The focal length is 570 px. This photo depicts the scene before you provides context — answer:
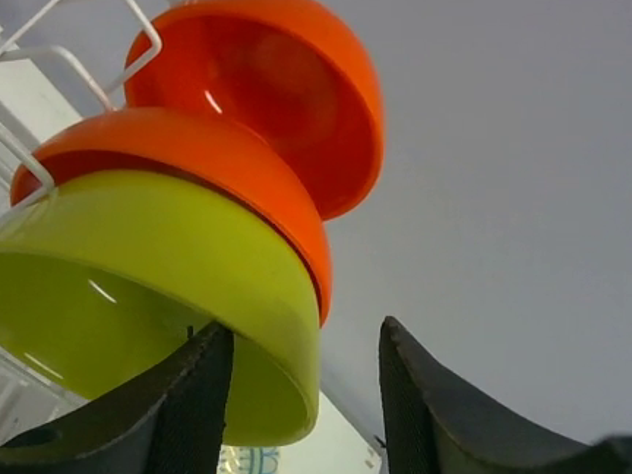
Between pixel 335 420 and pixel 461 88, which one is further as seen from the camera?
pixel 335 420

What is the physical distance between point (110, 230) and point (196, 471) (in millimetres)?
65

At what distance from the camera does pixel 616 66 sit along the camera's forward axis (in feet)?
1.131

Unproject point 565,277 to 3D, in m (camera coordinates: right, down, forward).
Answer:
(0.226, 0.037, 0.509)

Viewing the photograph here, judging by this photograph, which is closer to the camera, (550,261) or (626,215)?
(626,215)

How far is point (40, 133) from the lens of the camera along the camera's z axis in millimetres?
463

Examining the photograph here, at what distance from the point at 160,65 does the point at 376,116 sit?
93 millimetres

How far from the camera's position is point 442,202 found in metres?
0.477

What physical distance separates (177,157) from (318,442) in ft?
2.299

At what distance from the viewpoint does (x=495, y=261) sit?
0.518m

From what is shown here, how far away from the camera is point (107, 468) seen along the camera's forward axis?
0.212ft

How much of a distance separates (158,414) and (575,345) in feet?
1.952

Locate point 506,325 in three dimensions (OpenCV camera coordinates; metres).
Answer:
(0.203, 0.094, 0.596)

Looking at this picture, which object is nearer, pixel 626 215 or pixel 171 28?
pixel 171 28

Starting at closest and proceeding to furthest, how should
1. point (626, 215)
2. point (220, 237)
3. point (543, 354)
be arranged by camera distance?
point (220, 237), point (626, 215), point (543, 354)

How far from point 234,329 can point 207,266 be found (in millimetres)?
17

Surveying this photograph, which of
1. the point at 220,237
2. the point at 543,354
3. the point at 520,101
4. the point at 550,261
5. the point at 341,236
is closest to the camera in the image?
the point at 220,237

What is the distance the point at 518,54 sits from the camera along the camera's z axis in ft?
1.172

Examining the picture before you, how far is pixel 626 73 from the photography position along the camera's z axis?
347mm

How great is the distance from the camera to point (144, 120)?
0.550ft

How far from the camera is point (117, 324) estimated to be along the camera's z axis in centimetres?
19.3

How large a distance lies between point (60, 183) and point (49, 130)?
347mm

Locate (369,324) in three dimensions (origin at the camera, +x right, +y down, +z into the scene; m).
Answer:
(0.063, 0.103, 0.671)
